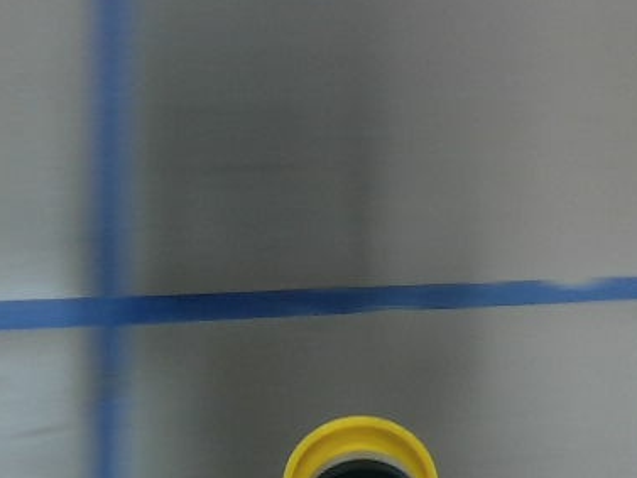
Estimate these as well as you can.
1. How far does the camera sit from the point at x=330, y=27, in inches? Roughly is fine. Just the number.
11
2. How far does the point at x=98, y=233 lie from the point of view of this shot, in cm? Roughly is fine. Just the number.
27
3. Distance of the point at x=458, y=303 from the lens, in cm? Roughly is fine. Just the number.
31
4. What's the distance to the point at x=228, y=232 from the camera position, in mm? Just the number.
285
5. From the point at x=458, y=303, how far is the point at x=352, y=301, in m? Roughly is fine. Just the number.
0.04
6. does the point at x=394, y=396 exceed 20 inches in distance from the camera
no
